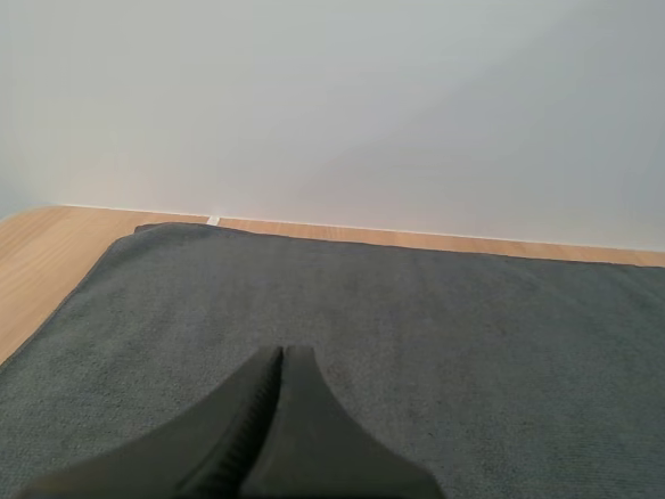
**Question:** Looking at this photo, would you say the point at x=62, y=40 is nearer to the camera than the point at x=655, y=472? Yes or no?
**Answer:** No.

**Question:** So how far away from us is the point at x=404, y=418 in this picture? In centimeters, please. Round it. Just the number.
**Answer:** 27

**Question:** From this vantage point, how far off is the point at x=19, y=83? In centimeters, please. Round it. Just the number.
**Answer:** 43

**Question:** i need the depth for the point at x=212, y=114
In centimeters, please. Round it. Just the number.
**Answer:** 43

